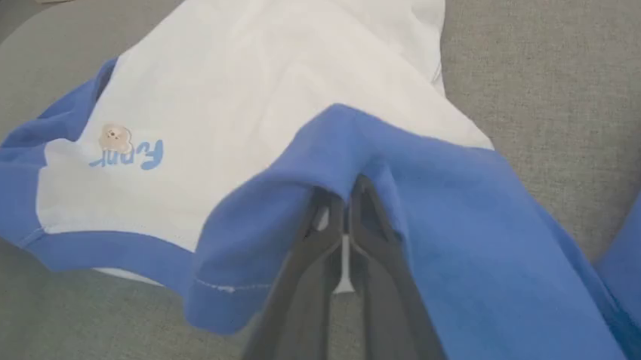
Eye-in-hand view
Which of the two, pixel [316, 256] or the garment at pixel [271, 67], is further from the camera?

The garment at pixel [271, 67] is the more distant one.

